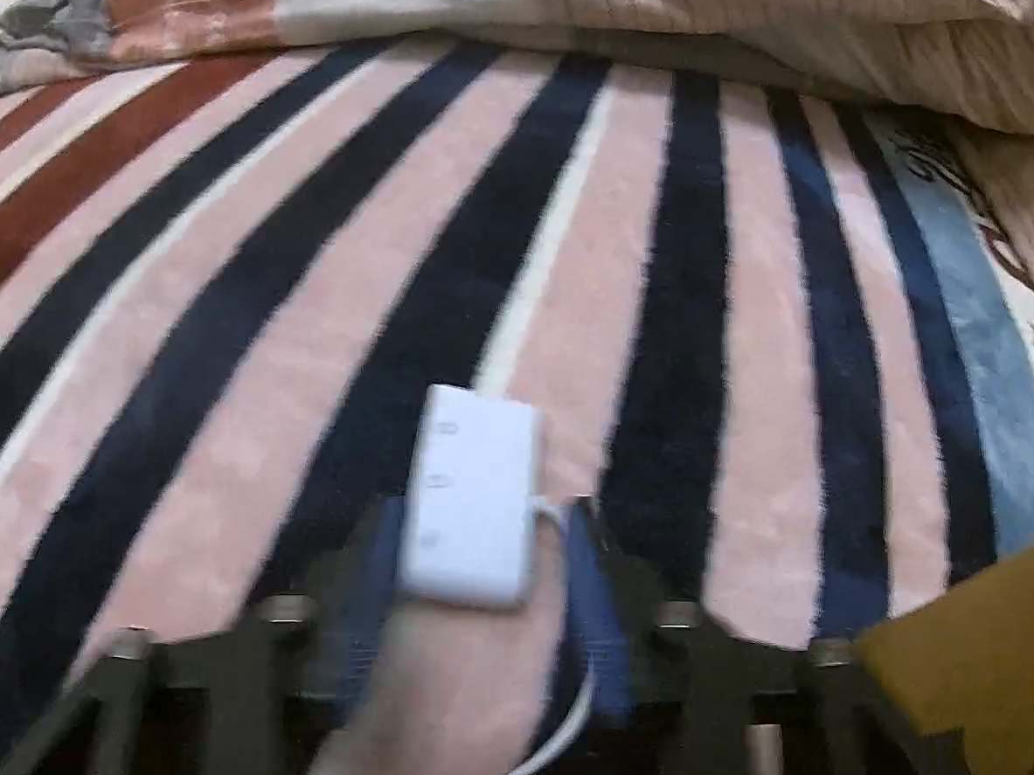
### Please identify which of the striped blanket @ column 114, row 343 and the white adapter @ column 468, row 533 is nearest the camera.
the white adapter

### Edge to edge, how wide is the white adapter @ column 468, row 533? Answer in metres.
0.029 metres

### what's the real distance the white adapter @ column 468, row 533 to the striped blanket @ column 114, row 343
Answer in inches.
5.2 inches

